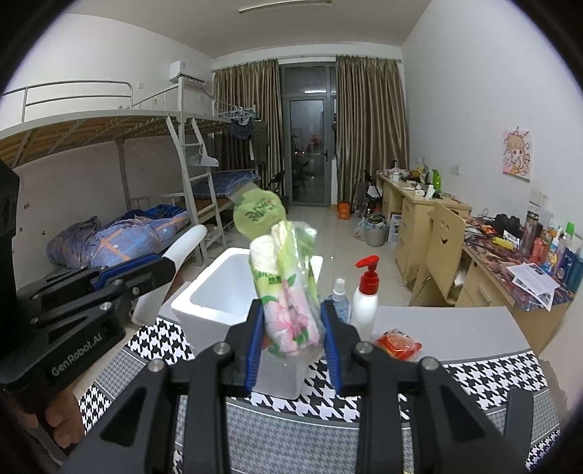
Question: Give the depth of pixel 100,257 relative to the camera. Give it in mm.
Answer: Pixel 100,257 sits about 943 millimeters away.

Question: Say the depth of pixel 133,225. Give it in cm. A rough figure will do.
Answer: The camera is 121 centimeters from pixel 133,225.

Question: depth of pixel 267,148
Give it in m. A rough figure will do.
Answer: 3.46 meters from the camera.

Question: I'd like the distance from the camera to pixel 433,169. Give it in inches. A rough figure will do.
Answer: The camera is 80 inches from pixel 433,169.

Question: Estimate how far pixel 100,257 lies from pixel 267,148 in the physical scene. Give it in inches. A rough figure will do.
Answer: ~123 inches

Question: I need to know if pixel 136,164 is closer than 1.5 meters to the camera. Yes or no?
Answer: No

